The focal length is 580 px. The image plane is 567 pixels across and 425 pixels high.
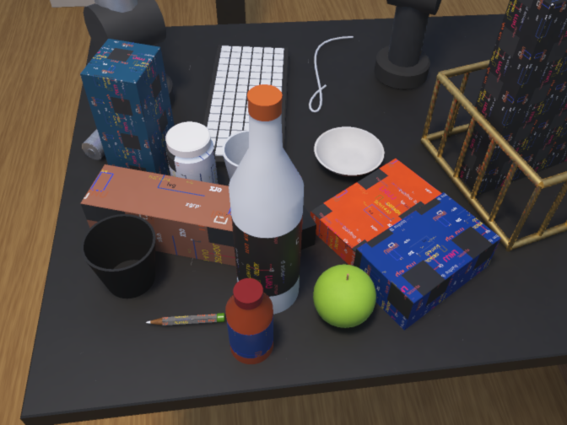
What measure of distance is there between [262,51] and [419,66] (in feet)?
0.92

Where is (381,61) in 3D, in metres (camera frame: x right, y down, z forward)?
(0.170, -0.260, 0.989)

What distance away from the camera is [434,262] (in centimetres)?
67.7

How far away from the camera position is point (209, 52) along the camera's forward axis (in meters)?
1.06

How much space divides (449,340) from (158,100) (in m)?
0.47

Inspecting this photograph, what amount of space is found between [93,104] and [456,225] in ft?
1.54

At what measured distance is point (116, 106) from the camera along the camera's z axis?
70.2cm

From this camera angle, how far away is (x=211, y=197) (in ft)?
2.39

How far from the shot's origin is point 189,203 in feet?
2.37

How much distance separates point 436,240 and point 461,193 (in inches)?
6.58

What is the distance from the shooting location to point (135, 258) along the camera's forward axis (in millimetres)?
747

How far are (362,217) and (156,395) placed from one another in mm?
332

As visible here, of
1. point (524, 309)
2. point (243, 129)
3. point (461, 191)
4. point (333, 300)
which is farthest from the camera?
point (243, 129)

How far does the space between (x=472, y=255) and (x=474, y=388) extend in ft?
3.39

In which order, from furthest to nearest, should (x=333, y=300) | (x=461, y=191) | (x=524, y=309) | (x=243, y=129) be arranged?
(x=243, y=129) → (x=461, y=191) → (x=524, y=309) → (x=333, y=300)

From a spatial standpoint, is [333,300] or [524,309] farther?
[524,309]

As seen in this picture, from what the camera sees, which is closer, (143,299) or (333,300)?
(333,300)

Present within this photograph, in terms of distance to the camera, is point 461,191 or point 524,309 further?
point 461,191

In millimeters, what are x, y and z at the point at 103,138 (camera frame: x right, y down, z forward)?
(-231, -95, 751)

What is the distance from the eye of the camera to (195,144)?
731 millimetres

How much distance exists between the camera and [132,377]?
649mm

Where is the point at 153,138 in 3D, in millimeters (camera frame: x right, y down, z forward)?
(-166, -95, 748)

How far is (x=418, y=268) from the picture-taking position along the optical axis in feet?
2.20
